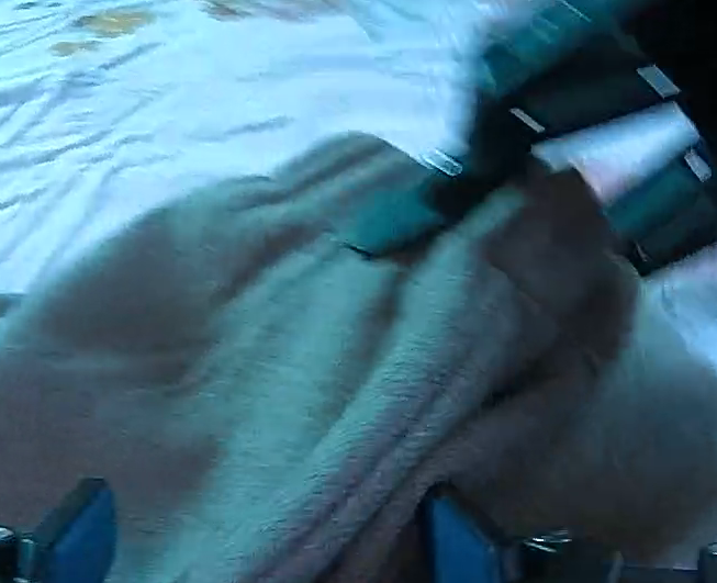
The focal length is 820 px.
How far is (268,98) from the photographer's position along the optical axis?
636 millimetres

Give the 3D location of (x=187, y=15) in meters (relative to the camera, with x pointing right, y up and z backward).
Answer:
(-0.174, 0.288, -0.811)

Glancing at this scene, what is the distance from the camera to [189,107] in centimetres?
62.6

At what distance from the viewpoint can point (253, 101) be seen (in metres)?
0.631

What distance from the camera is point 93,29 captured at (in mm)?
791

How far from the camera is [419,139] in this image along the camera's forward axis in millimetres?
579

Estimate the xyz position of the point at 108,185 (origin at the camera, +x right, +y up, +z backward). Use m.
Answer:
(-0.166, 0.071, -0.527)

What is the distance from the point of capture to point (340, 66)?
69.2 centimetres

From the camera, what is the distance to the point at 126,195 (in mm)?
516

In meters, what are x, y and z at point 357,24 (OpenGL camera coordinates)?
(0.002, 0.264, -0.786)

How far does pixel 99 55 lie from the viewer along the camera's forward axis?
730 millimetres

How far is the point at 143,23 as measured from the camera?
797mm
